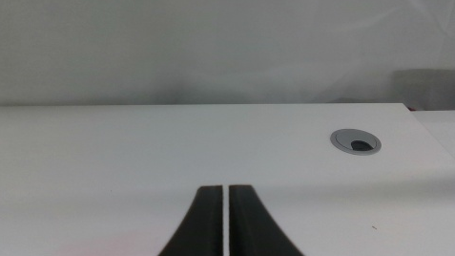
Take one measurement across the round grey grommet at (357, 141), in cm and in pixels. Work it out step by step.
True size ≈ 5.8 cm
Opposite edges: (331, 138), (381, 145)
Apparent size = sqrt((381 - 331)^2 + (145 - 138)^2) = 50 px
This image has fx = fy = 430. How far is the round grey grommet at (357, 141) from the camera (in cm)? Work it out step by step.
Distance from the camera = focal length * true size / apparent size = 430 * 5.8 / 50 = 49.9 cm
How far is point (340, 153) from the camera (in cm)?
49.3
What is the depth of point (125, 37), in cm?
56.3
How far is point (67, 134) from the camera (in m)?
0.521
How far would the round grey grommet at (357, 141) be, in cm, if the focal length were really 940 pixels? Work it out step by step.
Distance from the camera = focal length * true size / apparent size = 940 * 5.8 / 50 = 109.0 cm
